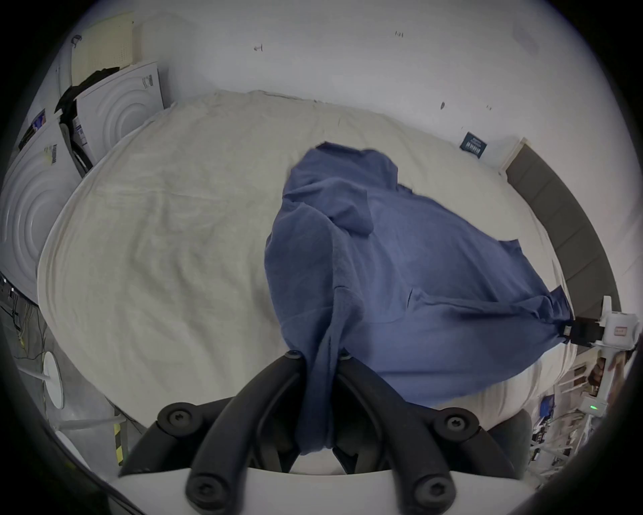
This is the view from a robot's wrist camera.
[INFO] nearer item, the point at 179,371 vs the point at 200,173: point at 179,371
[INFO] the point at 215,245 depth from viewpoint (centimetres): 23.0
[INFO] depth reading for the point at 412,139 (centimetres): 58.2
